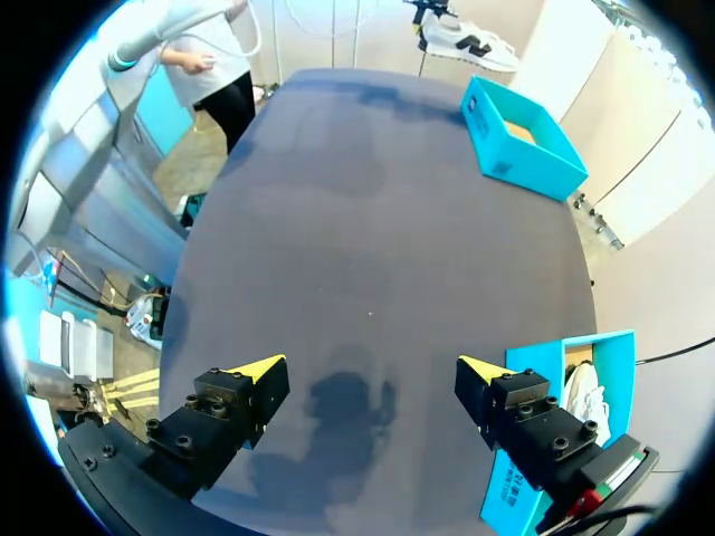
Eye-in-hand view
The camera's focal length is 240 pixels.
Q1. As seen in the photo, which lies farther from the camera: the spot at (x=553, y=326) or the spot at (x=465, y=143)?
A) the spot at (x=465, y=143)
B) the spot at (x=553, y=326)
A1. A)

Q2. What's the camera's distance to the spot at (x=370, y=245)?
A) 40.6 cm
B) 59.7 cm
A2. A)

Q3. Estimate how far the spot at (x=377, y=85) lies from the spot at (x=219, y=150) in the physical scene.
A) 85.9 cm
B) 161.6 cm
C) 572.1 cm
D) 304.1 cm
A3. B)

